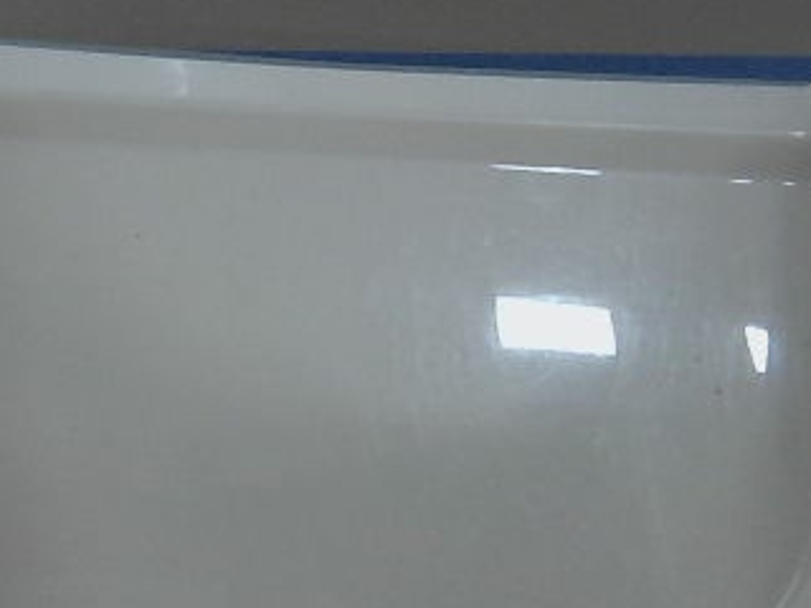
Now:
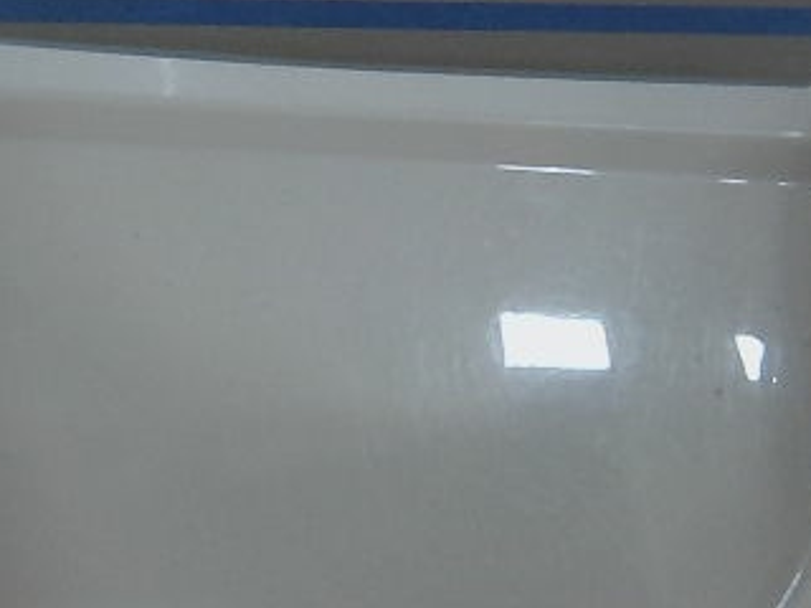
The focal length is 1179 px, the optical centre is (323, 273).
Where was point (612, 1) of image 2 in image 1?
[644, 50]
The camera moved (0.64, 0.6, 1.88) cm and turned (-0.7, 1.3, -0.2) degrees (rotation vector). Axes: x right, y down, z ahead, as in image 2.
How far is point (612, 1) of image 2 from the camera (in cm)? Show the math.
In image 1: (644, 50)
Lens distortion: small
With the camera's turn undone = (644, 50) rotated by (0.7, -1.3, 0.2) degrees = (617, 37)
Parallax in y = 37 - 1 = 36 px
Pixels from centre = 37 - 273 = -236 px
Depth = (focal length × move down - pixels from centre × move ahead) / parallax = (1179 × 0.6 - (-236) × 1.88) / 36 = (707.4 - (-443.68)) / 36 = 1151.08 / 36 = 32.0 cm
